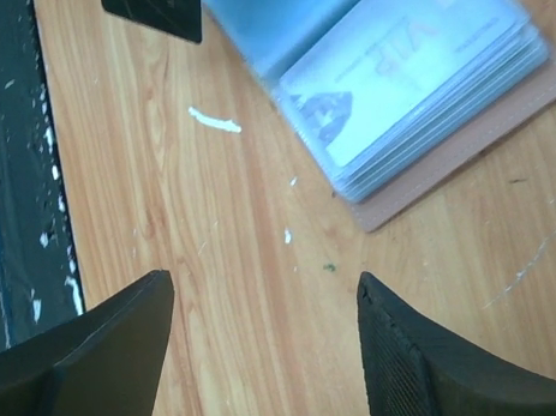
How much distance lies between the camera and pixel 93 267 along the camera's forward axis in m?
0.30

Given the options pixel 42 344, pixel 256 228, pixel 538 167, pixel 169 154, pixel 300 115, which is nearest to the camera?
pixel 42 344

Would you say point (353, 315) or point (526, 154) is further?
point (353, 315)

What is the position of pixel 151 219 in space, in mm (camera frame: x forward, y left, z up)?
(282, 68, -7)

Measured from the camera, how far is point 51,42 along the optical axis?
1.039 ft

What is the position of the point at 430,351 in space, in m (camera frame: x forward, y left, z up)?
(0.086, -0.026, -0.024)

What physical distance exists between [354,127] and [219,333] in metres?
0.12

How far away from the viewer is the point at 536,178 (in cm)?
20.1

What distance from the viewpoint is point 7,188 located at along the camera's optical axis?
0.33m

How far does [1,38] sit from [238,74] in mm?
182

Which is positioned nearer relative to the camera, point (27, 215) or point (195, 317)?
point (195, 317)

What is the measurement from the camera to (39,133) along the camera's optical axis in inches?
12.60

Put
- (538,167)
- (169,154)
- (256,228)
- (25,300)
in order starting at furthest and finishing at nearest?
1. (25,300)
2. (169,154)
3. (256,228)
4. (538,167)

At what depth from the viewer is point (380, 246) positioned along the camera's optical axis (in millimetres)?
227

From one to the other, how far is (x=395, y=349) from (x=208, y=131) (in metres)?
0.19

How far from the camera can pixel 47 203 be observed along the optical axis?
31.8 cm

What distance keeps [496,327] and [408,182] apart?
6.9 cm

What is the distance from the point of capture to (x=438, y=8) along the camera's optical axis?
0.658ft

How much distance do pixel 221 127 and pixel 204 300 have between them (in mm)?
89

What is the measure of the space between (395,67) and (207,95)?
10.3 centimetres

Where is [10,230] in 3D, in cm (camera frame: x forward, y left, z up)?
(33.0, 17.1, -1.5)

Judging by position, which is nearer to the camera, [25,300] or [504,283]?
[504,283]

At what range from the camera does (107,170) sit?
0.30 m
